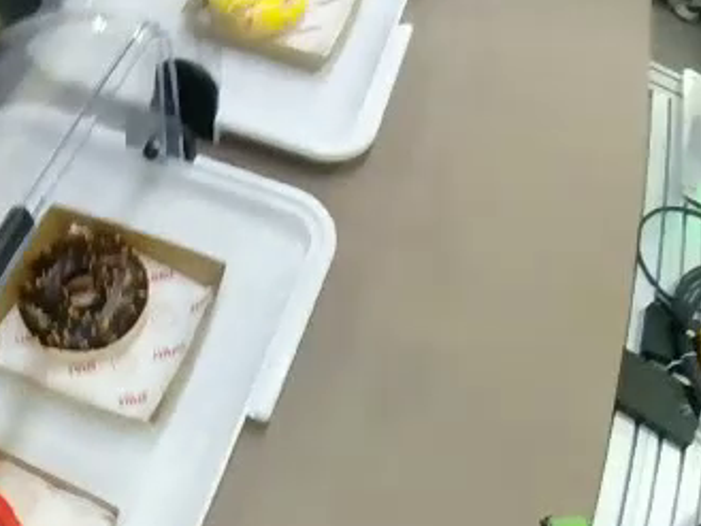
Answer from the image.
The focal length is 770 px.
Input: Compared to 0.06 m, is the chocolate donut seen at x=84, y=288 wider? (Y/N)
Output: Y
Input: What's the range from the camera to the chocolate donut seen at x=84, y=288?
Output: approximately 0.535 m
